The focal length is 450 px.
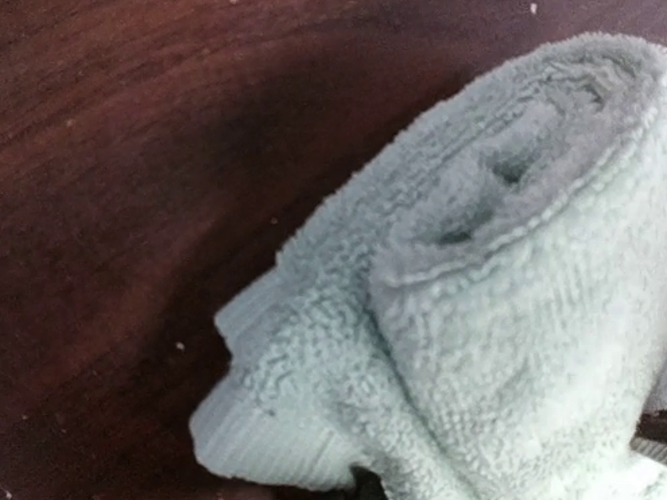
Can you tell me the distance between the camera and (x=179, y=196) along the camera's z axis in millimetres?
71

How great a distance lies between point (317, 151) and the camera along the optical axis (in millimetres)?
81

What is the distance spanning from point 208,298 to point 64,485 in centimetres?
4.6

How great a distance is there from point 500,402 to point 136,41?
79mm

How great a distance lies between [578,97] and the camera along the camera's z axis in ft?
0.206

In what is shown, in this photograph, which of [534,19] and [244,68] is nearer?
[244,68]

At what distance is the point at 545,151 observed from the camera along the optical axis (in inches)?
2.40

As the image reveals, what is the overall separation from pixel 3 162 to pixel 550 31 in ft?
0.425

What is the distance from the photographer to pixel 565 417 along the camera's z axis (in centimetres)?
6.2

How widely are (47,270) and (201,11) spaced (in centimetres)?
4.9

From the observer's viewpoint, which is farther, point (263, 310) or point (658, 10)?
point (658, 10)

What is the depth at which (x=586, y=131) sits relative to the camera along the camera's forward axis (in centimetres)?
5.7

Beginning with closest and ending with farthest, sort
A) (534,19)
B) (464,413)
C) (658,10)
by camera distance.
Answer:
(464,413), (534,19), (658,10)

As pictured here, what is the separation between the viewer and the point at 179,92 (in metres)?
0.068

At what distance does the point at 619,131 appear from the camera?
52 millimetres

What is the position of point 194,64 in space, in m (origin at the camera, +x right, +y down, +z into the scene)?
(-0.023, -0.031, 0.069)

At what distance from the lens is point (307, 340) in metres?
0.062

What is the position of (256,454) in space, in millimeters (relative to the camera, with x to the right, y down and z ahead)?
(-12, 32, 65)

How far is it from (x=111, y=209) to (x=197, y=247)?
0.016 metres

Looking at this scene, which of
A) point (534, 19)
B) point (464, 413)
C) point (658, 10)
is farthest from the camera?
point (658, 10)

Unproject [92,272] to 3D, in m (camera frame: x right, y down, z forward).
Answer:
(-0.039, 0.003, 0.066)

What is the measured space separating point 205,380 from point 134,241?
0.091 feet
